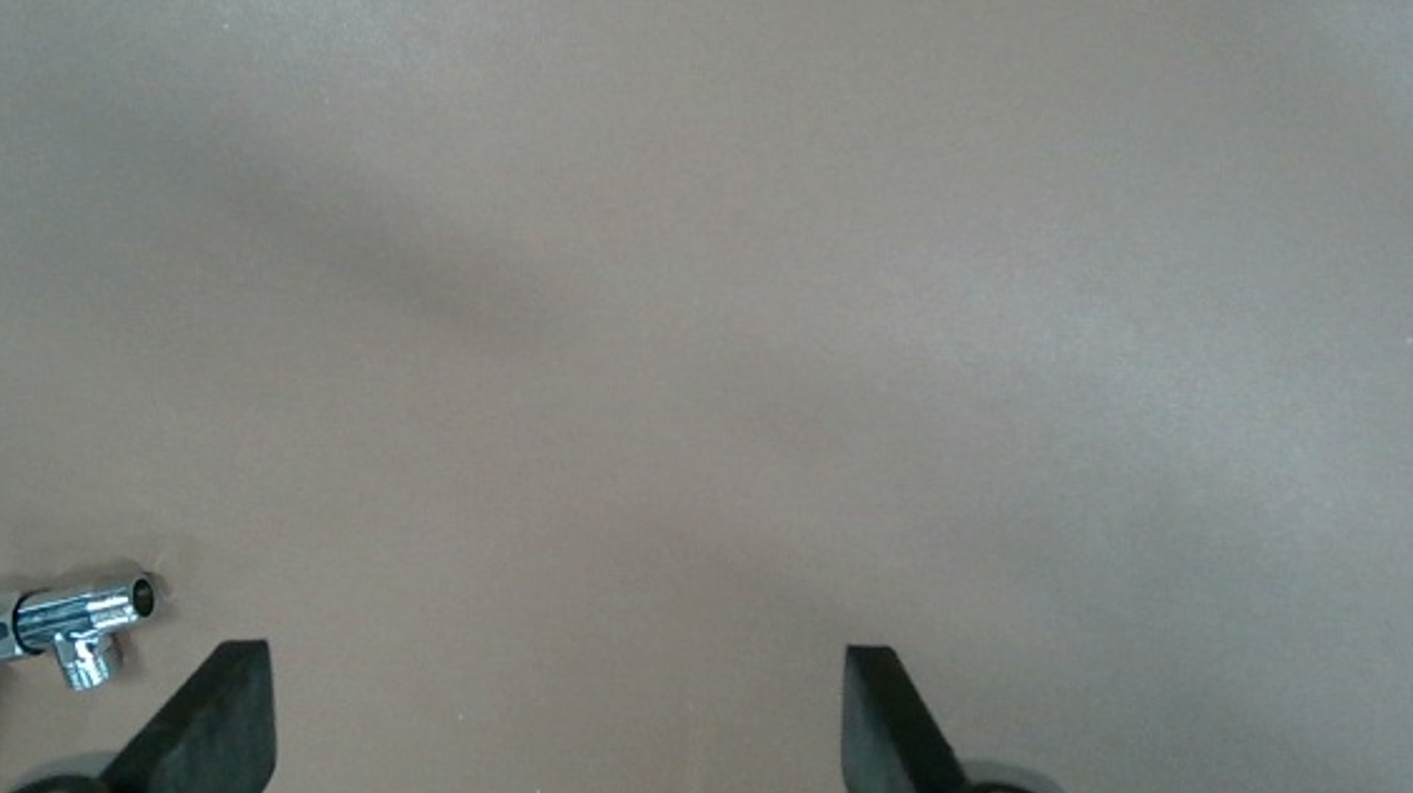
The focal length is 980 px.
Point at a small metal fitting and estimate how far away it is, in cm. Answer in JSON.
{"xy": [71, 621], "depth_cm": 35.4}
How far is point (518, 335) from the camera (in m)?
0.347
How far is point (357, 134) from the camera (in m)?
0.339
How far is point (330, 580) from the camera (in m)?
0.365
